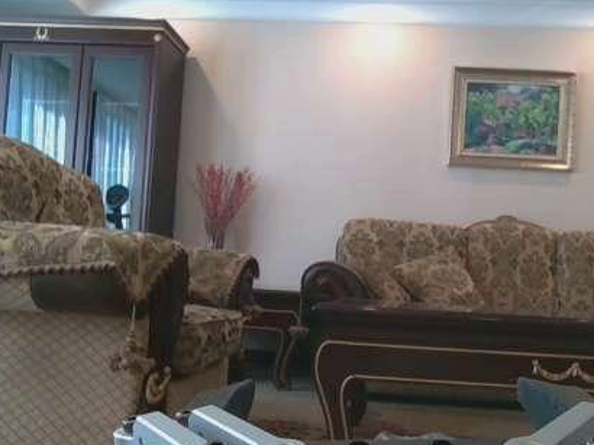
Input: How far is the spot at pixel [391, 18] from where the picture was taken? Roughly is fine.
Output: ~12ft
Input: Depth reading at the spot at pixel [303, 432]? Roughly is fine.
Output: ~7ft
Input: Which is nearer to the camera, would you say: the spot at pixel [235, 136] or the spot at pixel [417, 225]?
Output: the spot at pixel [417, 225]
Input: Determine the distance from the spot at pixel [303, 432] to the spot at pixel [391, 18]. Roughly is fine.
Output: ~9ft
